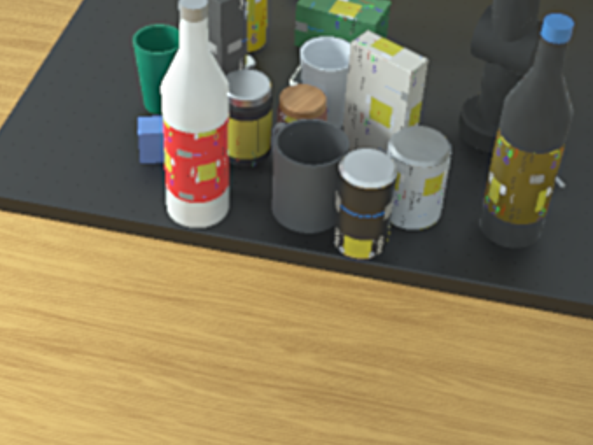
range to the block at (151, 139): 1.41 m
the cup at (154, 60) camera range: 1.44 m
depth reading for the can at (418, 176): 1.31 m
